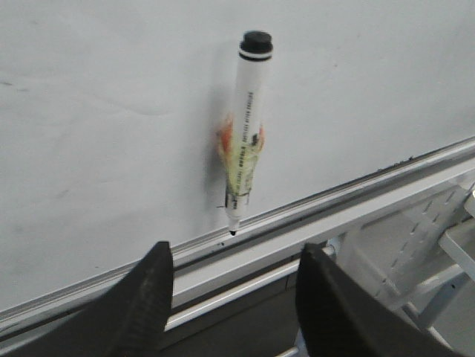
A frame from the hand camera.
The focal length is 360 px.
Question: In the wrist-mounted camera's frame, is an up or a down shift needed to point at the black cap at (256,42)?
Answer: up

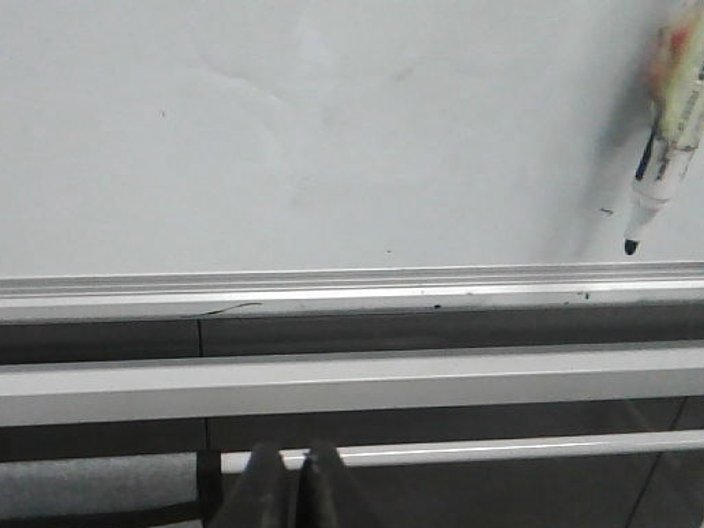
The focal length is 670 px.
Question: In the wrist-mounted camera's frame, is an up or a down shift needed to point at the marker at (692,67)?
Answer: up

